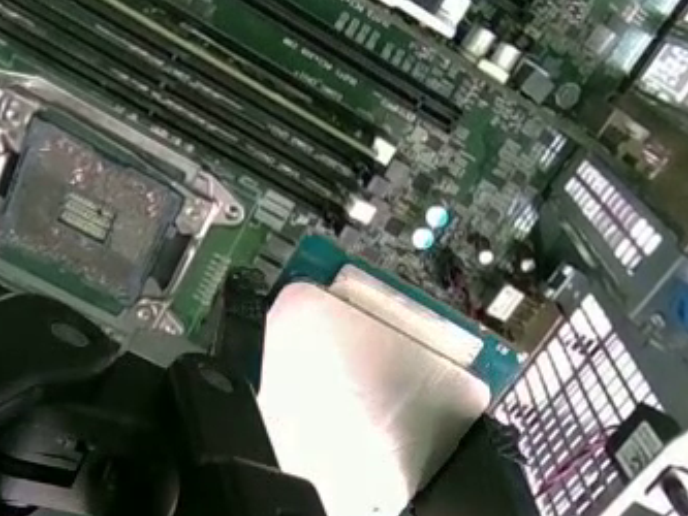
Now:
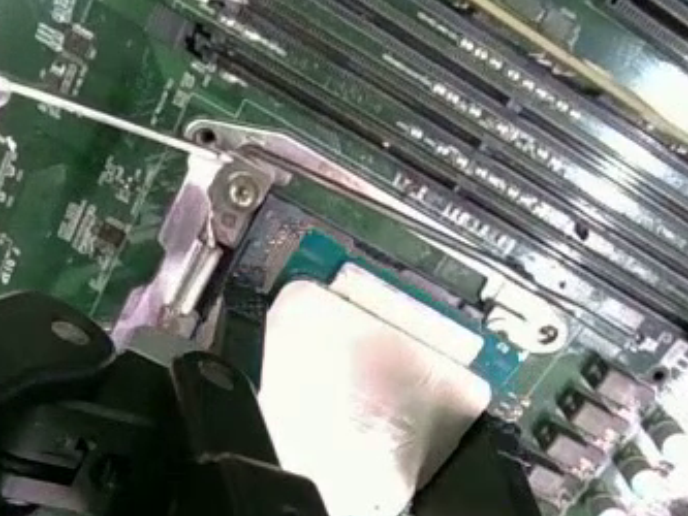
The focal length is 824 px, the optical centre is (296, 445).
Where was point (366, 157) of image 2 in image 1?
[94, 93]
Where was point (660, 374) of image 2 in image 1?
hidden
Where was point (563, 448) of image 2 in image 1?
hidden
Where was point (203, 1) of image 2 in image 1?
out of view
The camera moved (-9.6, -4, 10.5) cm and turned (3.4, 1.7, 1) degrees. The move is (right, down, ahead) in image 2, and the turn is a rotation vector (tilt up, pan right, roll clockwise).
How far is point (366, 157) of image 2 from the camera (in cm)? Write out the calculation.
In image 1: (94, 93)
Lens distortion: small
With the camera's turn undone = (94, 93) rotated by (-3.4, -1.7, -1) degrees = (67, 151)
Shift in x = 67 − 366 = -299 px
Pixels from centre = 67 − 296 = -229 px
Depth = (focal length × move right − pixels from centre × move ahead) / shift = (824 × (-9.6) − (-229) × 10.5) / (-299) = (-7910.4 − (-2404.5)) / (-299) = -5505.9 / (-299) = 18.4 cm
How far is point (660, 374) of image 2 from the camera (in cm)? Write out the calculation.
In image 1: hidden, so can't triangulate
Estimated depth ≈ 20.8 cm
